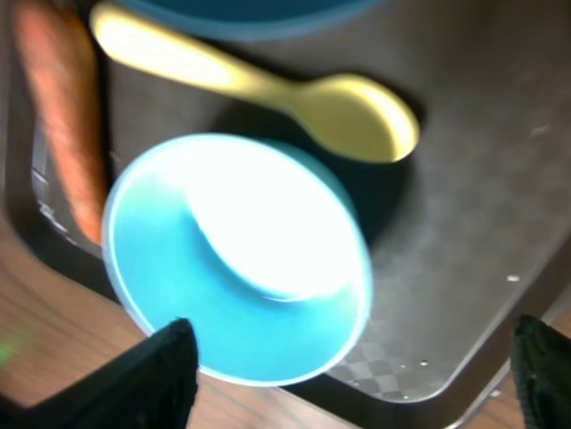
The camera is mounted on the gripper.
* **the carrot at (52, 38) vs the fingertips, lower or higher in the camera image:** higher
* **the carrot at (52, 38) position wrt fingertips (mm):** 129 to the left; 65 up; 115 forward
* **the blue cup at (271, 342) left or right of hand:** left
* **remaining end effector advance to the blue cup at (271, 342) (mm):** 80
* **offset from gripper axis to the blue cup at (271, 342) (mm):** 37 to the left; 73 down
